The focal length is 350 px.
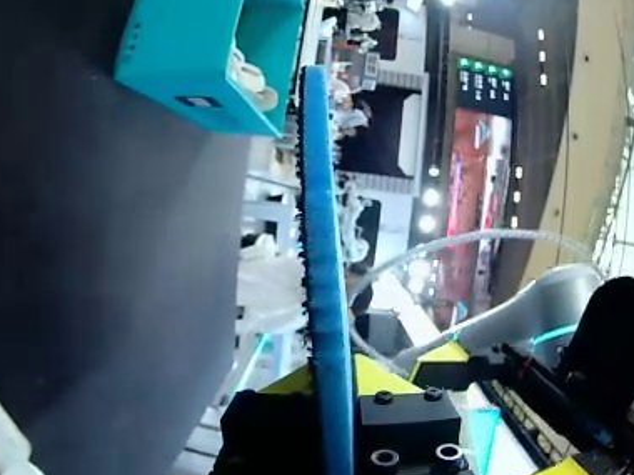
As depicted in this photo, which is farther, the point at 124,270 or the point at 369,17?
the point at 369,17

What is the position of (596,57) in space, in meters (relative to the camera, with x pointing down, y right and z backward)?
(-2.948, 4.552, -3.869)

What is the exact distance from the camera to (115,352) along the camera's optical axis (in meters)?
0.389

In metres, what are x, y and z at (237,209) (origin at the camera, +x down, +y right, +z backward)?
(-0.074, -0.212, -0.927)

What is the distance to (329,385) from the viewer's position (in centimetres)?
6.6

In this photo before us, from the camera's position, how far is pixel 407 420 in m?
0.073

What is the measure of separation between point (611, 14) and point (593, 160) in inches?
105.09

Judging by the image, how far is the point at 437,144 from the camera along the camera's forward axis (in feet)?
20.970

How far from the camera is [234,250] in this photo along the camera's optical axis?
37.02 inches

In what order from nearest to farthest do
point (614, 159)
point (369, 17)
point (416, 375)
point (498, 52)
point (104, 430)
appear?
1. point (416, 375)
2. point (104, 430)
3. point (614, 159)
4. point (369, 17)
5. point (498, 52)

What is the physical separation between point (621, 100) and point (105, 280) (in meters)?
6.167

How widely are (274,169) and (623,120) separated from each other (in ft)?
16.742

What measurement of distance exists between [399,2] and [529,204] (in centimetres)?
483.4

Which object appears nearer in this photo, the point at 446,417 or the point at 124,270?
the point at 446,417

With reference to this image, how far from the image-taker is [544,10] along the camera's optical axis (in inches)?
189.39

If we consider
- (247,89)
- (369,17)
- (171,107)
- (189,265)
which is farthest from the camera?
(369,17)

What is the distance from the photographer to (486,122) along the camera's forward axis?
6.182 meters

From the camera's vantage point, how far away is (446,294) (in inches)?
253.40

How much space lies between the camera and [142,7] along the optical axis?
30.0 centimetres

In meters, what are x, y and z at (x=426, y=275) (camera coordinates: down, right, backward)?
(0.746, 2.073, -6.492)

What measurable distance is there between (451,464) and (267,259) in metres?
1.509

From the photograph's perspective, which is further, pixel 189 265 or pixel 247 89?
pixel 189 265

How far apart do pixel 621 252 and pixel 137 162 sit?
231.17 inches
